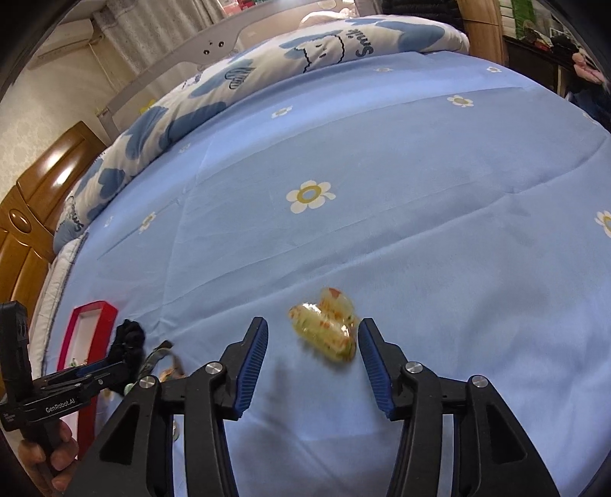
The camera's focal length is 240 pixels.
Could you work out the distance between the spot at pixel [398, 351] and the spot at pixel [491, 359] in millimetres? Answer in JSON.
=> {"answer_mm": 69}
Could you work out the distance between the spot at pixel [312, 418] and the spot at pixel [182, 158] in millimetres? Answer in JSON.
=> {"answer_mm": 614}
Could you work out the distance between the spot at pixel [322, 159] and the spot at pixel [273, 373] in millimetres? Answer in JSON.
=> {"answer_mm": 229}
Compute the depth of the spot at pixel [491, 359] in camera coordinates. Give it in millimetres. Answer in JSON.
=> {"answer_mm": 96}
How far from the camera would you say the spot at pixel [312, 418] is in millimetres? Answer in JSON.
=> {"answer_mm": 116}
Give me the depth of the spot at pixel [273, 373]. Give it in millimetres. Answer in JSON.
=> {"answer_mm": 141}
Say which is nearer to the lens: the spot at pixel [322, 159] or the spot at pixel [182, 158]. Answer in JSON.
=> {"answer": "spot at pixel [322, 159]"}
